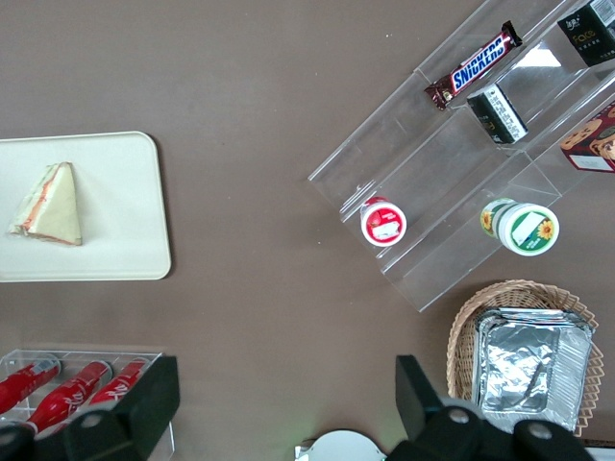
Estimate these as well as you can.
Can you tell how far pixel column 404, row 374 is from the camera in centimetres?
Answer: 12.4 centimeters from the camera.
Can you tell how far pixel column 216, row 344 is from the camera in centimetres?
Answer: 69.1 centimeters from the camera.
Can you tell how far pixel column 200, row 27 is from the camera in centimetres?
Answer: 57.2 centimeters from the camera.
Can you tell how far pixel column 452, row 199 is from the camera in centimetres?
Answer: 60.1 centimeters from the camera.
